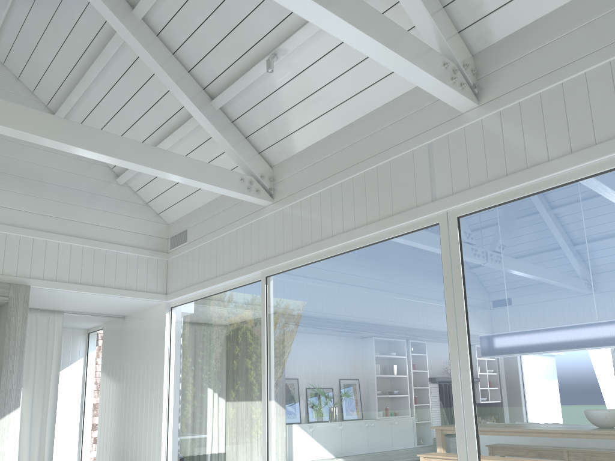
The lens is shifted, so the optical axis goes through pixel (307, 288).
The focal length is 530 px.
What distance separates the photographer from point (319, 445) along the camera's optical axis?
449cm

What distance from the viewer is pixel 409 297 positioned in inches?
155

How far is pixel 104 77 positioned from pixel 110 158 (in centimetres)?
174

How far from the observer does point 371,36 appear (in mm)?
2940

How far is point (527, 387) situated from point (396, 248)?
1433 mm

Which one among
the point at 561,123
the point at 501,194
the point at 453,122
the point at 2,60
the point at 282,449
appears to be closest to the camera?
the point at 561,123

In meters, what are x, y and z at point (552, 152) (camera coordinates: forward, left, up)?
(3.22, -1.49, 0.83)

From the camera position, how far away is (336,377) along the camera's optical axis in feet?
14.5

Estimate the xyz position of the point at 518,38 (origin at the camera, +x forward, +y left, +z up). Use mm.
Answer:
(3480, -1384, 1643)

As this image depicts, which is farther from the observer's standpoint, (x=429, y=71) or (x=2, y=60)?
(x=2, y=60)

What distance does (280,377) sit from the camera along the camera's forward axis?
498 cm

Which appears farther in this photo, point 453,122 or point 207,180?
point 207,180

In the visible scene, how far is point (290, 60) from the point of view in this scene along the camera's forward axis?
4399 millimetres

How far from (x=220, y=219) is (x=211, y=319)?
1158 millimetres

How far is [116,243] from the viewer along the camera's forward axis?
6.58 meters

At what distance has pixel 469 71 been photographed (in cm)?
364

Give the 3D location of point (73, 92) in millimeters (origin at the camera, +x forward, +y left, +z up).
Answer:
(5784, 2556, 2141)

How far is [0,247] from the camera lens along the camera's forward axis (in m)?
5.72

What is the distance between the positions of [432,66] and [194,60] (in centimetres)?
245

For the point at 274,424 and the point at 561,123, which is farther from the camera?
the point at 274,424

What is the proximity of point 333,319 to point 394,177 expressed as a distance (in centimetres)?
128

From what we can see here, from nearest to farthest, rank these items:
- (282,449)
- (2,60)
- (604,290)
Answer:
(604,290), (282,449), (2,60)

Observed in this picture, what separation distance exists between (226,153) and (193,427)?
3.13 metres
